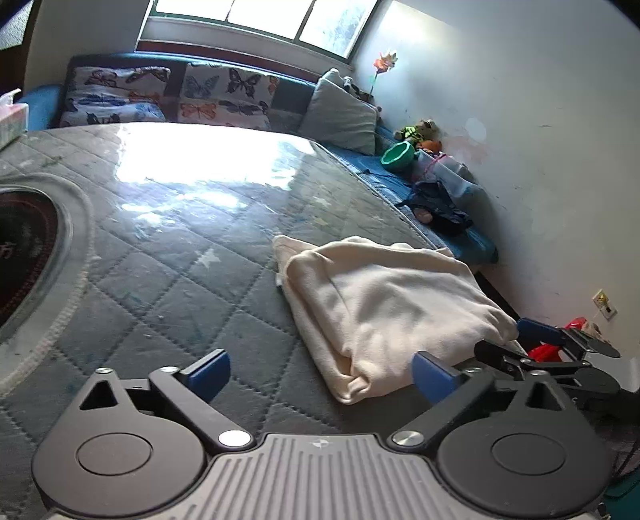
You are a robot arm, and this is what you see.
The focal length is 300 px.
Query: Work out how far the point at x=156, y=210 is from the camera's viewpoint.
Result: 26 cm
Query: Q: distance between the point at x=221, y=65 and the point at x=156, y=210?
Result: 167 cm
Query: Quick one: depth of the point at x=375, y=153?
Result: 213 cm
Query: Is the point at x=419, y=65 nearer the camera than the point at x=221, y=65, or is it the reverse?
Result: the point at x=221, y=65
Query: Can you measure the point at x=375, y=153 to the point at x=115, y=361?
Result: 231 cm
Query: Depth reading at the point at x=343, y=269?
Result: 26 cm
